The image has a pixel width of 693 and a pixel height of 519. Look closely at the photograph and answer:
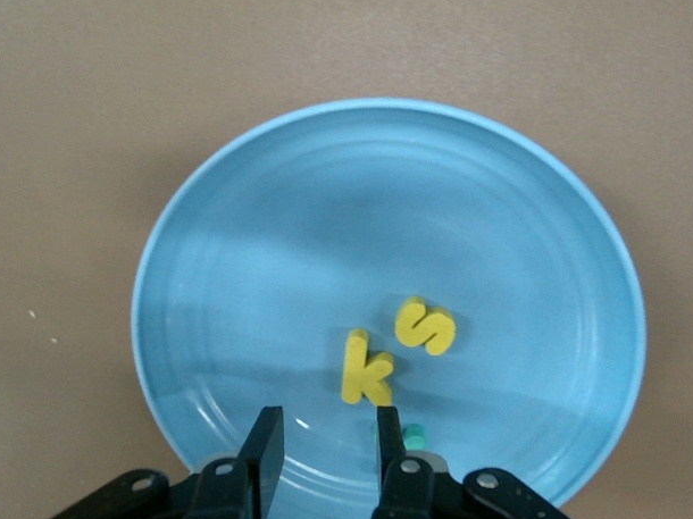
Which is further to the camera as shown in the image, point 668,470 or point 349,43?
point 668,470

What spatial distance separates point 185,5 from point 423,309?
5.78 inches

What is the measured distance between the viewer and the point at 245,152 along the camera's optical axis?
156 mm

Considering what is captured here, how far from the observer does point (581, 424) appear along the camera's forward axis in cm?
17.6

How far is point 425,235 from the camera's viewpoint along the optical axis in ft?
0.568

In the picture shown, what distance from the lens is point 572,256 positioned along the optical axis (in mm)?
162

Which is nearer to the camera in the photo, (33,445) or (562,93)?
(562,93)

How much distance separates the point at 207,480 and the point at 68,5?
17.9 centimetres

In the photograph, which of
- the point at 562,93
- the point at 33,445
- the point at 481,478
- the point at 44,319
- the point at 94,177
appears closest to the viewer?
the point at 481,478

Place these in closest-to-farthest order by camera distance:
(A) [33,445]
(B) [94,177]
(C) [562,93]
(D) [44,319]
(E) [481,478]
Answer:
1. (E) [481,478]
2. (C) [562,93]
3. (B) [94,177]
4. (D) [44,319]
5. (A) [33,445]

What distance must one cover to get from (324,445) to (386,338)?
62mm

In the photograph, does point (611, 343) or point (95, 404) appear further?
point (95, 404)

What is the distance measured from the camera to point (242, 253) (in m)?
0.180

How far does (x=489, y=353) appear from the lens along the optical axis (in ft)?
0.603

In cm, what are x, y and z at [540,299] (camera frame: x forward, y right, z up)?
(17.3, 7.7, -1.6)

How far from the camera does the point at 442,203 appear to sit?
0.168 m

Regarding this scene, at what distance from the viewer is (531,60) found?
0.518ft

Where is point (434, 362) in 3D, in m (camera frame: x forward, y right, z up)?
(0.188, 0.038, -0.045)

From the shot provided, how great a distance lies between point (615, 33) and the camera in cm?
15.2

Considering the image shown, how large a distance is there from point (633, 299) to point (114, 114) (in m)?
0.211

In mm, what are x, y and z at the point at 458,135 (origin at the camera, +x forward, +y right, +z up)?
(152, 39, 43)

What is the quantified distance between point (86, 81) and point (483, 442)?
0.741 feet

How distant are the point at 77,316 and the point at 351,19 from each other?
0.179m
